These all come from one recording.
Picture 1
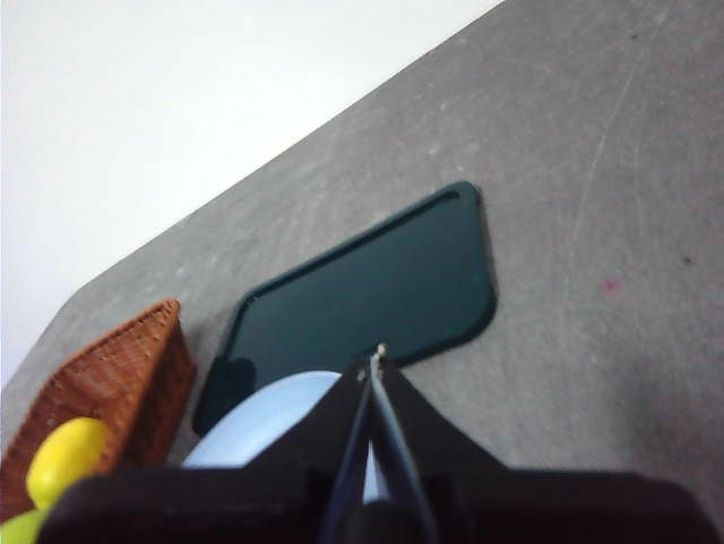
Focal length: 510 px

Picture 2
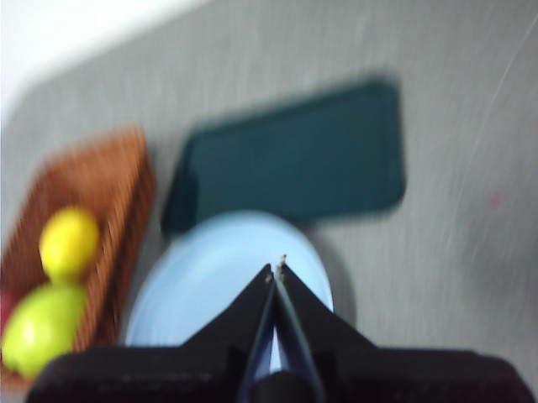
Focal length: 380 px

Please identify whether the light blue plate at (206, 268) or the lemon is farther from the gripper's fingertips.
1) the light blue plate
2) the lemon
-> 2
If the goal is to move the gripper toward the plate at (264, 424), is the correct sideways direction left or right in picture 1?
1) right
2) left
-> 2
